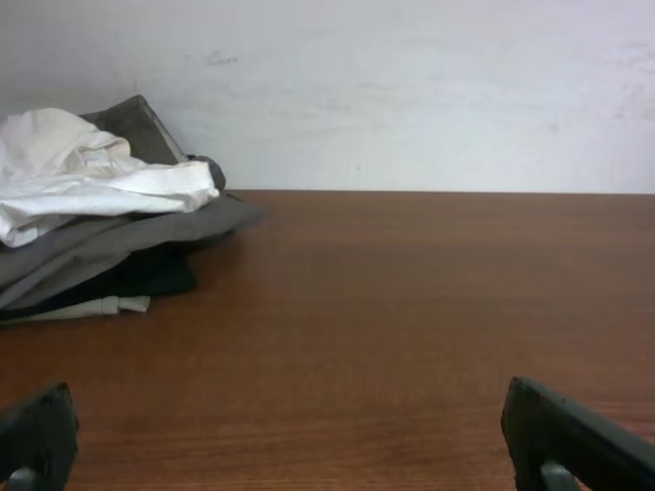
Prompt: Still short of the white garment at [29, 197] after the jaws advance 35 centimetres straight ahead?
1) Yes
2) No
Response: 2

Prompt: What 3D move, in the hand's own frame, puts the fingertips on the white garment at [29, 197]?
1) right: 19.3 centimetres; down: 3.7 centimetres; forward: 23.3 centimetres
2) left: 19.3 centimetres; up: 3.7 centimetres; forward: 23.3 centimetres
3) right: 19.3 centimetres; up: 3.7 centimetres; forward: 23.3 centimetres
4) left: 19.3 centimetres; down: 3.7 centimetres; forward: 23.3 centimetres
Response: 4

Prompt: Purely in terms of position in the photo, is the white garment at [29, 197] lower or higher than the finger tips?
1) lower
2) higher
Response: 2

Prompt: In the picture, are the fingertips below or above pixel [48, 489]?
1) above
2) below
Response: 1

